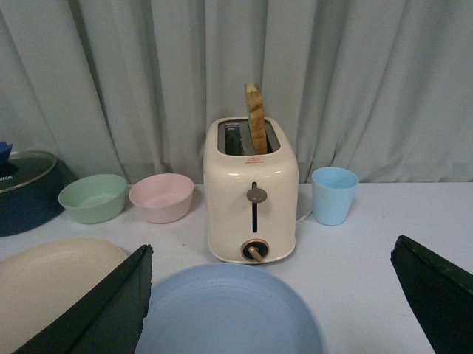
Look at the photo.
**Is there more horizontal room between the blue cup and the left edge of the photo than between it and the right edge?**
Yes

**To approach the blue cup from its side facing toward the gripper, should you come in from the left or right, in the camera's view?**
Left

